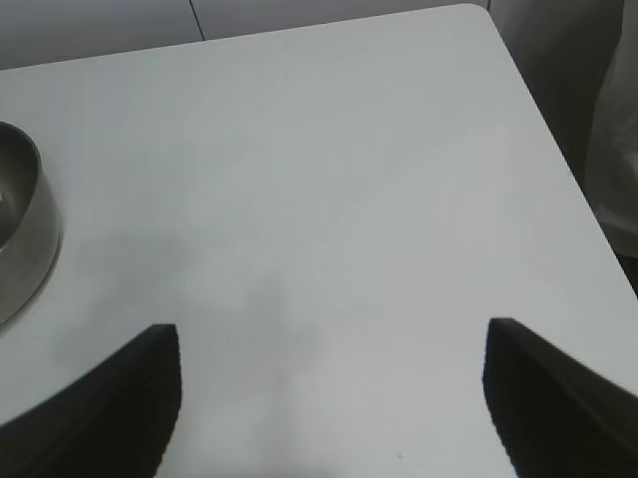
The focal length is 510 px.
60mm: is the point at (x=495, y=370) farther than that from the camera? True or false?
True.
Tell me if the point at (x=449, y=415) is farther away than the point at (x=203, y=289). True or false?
False.
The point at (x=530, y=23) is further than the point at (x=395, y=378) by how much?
Around 306mm.
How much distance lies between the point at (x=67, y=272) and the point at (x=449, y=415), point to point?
Around 292mm.
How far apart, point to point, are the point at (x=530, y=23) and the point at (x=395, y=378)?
Around 501mm.
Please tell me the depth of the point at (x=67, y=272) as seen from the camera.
Around 391mm.
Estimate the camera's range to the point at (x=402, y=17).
Around 588mm.
